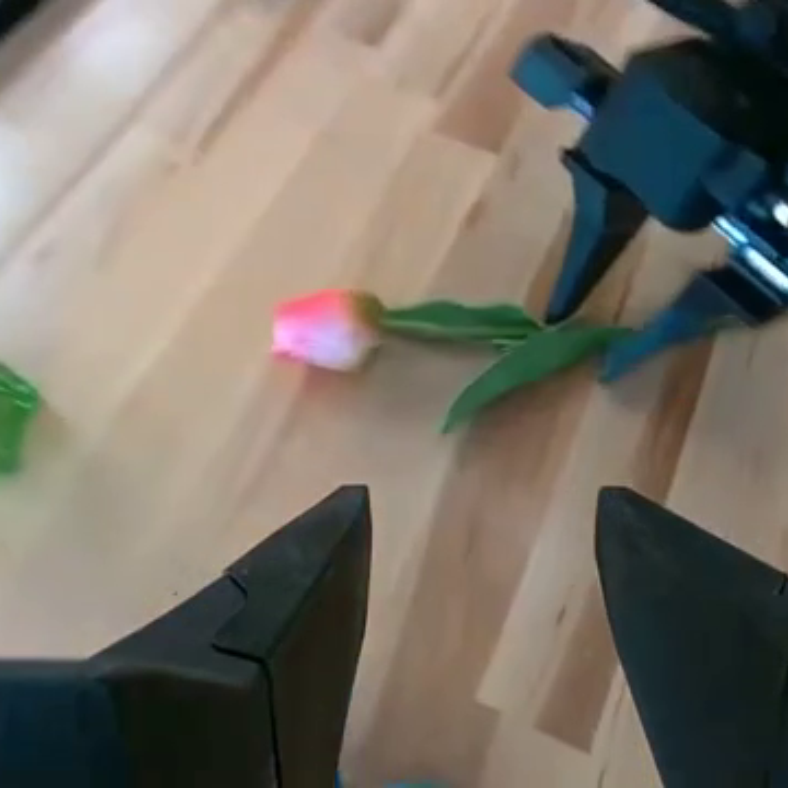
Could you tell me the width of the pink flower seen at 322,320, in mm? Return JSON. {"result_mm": 31}
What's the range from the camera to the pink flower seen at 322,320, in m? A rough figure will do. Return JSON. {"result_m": 0.29}
